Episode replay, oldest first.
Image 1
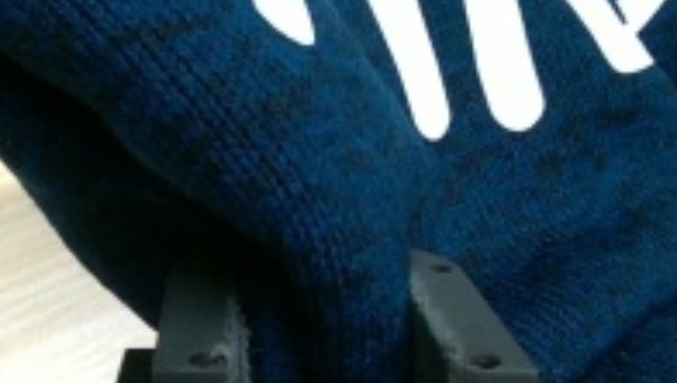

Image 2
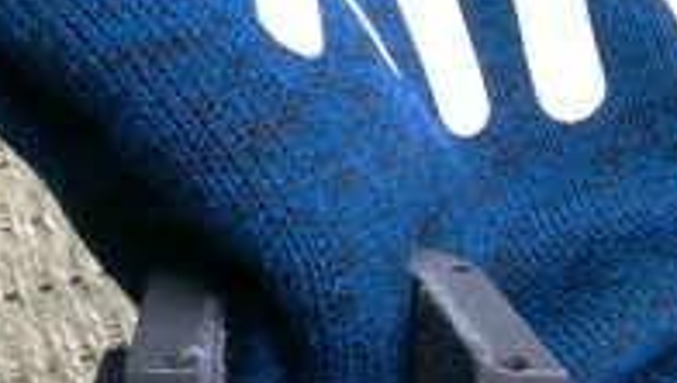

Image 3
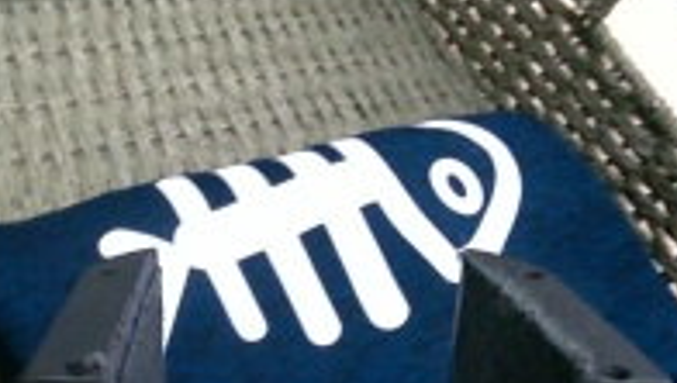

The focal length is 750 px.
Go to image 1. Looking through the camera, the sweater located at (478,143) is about 13.1 centimeters away.
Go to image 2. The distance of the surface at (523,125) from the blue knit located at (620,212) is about 2.1 centimeters.
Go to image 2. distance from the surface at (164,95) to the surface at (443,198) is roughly 4.5 centimeters
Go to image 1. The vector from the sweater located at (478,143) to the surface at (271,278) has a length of 5.1 centimeters.
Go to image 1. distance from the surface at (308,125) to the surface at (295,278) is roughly 1.8 centimeters
